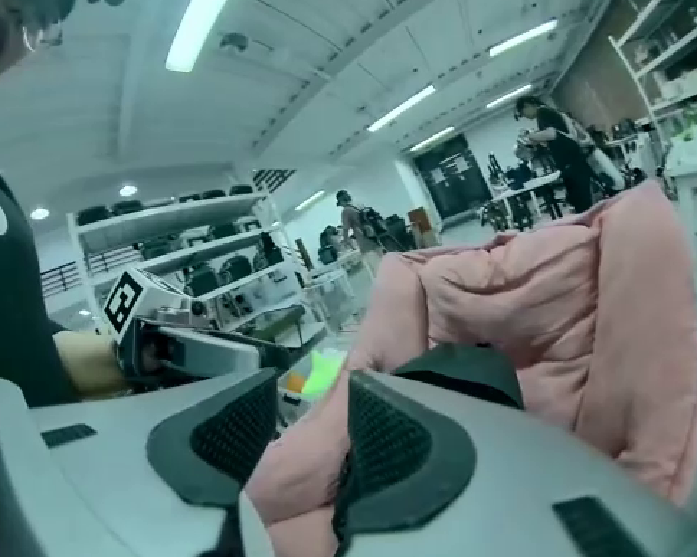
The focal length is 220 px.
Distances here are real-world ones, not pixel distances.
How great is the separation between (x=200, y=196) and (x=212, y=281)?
3.140ft

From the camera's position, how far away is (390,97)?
306.9 cm

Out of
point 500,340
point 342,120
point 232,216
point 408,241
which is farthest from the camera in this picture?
point 408,241

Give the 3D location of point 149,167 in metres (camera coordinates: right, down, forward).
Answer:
(-2.349, -1.334, 1.744)

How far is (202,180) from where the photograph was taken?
2.448 metres

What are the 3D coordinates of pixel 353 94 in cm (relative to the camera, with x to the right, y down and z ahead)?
(17.3, -272.7, 263.5)

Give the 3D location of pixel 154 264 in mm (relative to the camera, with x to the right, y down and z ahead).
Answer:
(-1593, -102, 1369)

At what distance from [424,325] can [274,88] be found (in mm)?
2878

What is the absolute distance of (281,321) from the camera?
1.458 m

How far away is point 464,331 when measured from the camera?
44.4cm

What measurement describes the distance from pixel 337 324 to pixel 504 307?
2.798 meters

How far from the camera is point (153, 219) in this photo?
56.45 inches

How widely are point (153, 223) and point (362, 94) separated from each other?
3351mm

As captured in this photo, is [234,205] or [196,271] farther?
[234,205]

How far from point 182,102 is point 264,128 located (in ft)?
4.297

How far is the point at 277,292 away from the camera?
8.044ft

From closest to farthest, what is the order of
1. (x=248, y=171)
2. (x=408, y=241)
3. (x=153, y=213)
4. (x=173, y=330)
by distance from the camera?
(x=173, y=330)
(x=153, y=213)
(x=248, y=171)
(x=408, y=241)

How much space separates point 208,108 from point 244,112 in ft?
1.599

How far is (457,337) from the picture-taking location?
0.462 meters

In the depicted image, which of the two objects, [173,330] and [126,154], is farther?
[126,154]

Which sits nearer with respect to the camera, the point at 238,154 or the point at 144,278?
the point at 144,278

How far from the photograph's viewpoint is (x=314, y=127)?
3090mm

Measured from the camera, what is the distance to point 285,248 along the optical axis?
246.6cm
